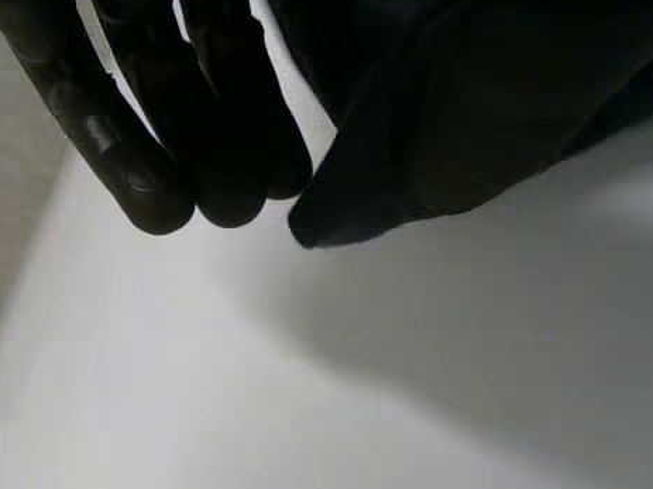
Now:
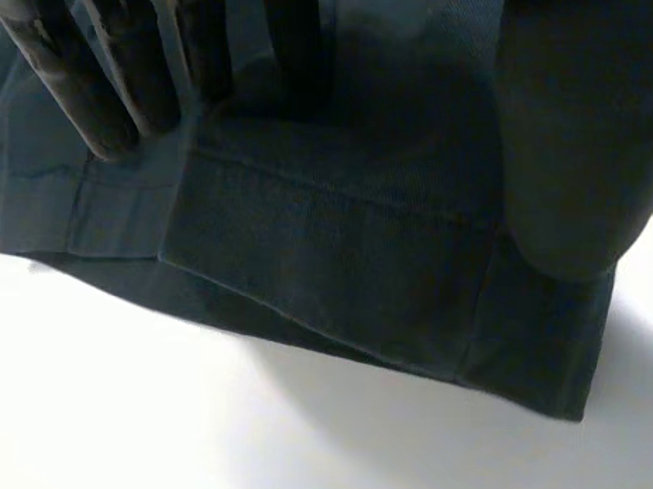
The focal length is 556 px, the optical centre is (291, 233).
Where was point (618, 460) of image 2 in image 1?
out of view
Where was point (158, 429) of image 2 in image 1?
out of view
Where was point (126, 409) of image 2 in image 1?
out of view
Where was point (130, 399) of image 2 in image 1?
out of view
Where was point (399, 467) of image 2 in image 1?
out of view
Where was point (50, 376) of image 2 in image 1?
out of view
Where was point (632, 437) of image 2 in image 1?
out of view
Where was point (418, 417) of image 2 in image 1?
out of view
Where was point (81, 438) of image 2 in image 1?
out of view
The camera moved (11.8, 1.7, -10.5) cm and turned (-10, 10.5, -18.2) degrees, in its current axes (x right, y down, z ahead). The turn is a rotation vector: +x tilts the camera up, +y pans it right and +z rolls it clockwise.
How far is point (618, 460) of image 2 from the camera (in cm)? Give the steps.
In image 1: out of view, so can't triangulate
Depth by eye ≈ 18.3 cm
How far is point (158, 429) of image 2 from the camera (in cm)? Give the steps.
In image 1: out of view, so can't triangulate
Depth by eye ≈ 25.5 cm
